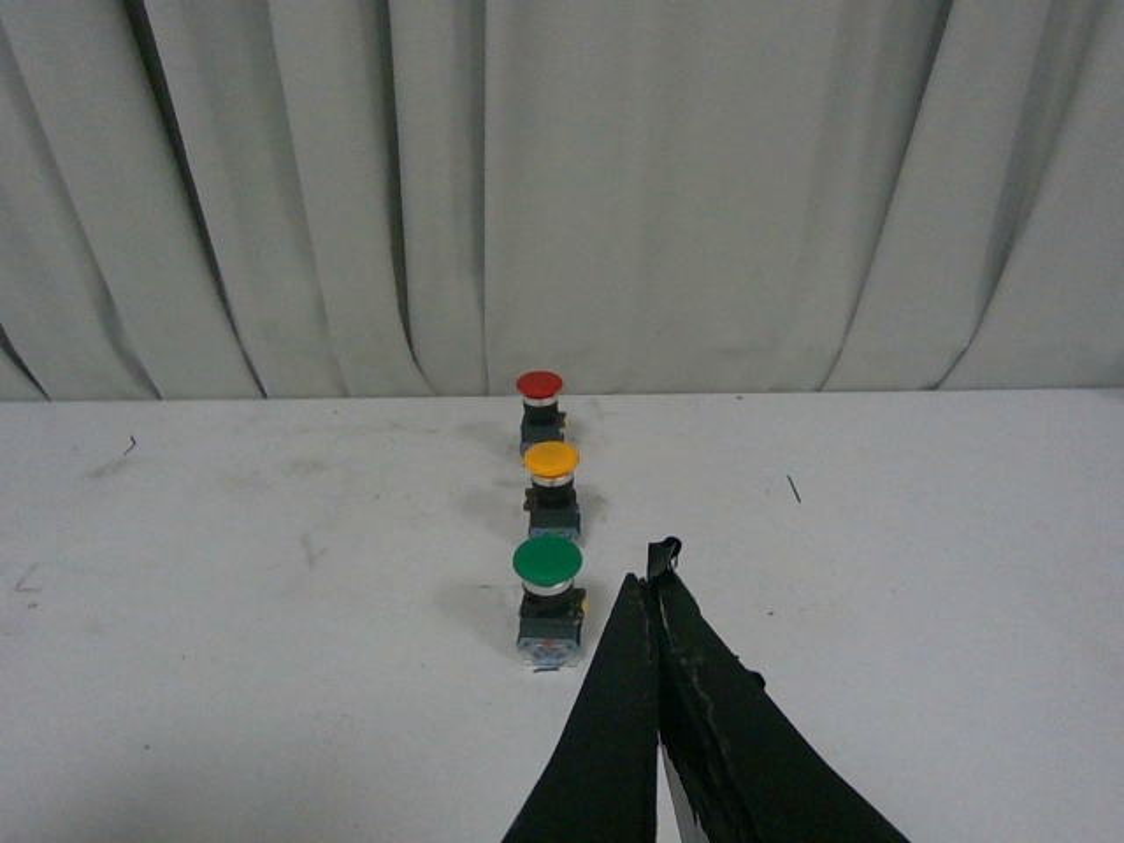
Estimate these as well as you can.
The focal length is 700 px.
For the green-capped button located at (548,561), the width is 37 mm.
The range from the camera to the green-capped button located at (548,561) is 385 mm.
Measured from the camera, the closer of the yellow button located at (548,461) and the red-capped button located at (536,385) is the yellow button.
